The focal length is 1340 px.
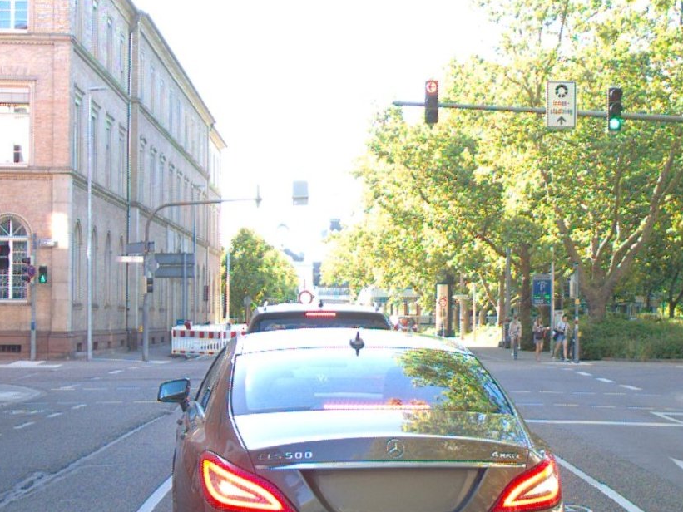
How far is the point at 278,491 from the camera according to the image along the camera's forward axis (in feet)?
18.4

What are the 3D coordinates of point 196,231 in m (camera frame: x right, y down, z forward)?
(-8.34, -1.36, 77.51)

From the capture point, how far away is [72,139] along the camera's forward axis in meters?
44.7

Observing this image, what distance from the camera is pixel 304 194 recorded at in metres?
48.1

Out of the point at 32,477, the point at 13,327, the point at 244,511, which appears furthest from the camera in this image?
the point at 13,327

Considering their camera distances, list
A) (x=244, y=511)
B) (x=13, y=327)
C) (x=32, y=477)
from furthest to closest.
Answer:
(x=13, y=327)
(x=32, y=477)
(x=244, y=511)

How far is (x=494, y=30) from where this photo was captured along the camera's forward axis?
47435 millimetres

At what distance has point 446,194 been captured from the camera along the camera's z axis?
66464mm

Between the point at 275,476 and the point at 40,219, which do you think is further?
the point at 40,219

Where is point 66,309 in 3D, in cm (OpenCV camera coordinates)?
(-900, 170, 4426)

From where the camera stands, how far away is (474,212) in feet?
217

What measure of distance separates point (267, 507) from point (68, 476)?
792 centimetres

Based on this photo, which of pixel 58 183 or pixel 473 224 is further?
pixel 473 224

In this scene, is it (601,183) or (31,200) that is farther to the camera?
(601,183)

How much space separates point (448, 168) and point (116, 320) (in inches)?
781

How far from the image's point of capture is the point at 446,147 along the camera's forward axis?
6640cm

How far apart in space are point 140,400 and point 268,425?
1992 cm

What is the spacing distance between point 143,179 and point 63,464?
151 ft

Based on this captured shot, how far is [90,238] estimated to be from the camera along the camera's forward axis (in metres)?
44.7

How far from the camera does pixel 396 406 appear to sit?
611 cm

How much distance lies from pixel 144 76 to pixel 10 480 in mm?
48179

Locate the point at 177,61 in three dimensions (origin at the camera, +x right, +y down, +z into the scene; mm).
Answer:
(-8055, -9111, 66627)

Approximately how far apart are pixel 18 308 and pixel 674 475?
3371 centimetres
